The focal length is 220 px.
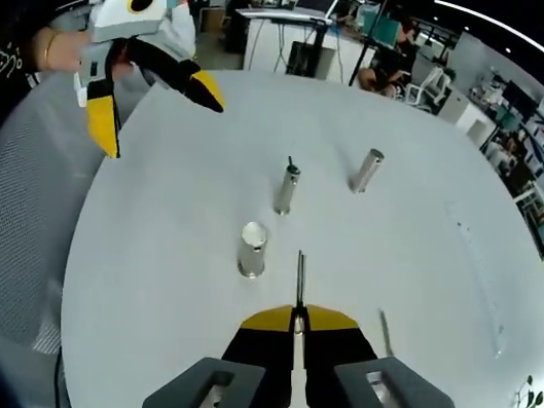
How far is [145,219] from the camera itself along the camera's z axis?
0.695 ft

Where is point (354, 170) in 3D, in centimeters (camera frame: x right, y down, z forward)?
(12.5, -5.2, 31.3)

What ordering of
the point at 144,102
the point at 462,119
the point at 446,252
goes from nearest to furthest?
the point at 446,252 < the point at 144,102 < the point at 462,119

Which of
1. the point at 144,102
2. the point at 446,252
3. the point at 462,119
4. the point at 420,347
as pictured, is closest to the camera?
the point at 420,347

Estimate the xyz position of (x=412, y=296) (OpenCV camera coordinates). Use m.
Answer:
(0.163, 0.108, 0.200)

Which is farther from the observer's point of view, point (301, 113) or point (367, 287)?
point (301, 113)

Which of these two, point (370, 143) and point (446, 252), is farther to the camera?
point (370, 143)

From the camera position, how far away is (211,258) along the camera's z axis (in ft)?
0.656

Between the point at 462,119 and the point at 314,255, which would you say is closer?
the point at 314,255

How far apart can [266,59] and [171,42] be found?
73.56 inches

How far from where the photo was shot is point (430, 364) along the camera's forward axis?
146 mm

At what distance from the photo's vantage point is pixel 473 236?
10.88 inches

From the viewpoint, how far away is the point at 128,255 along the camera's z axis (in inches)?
7.24

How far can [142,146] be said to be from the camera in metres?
0.278

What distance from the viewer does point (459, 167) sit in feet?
1.395

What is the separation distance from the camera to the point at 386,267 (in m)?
0.219

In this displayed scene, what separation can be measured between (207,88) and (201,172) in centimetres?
11.0

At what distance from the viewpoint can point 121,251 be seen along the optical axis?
0.185 metres

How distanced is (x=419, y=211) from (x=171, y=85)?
0.372 m

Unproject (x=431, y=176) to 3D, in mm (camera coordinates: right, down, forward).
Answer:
(321, -59, 355)

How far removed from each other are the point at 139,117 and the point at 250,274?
0.340 m

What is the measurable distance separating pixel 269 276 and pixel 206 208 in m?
0.102

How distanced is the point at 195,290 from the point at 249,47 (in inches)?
80.69
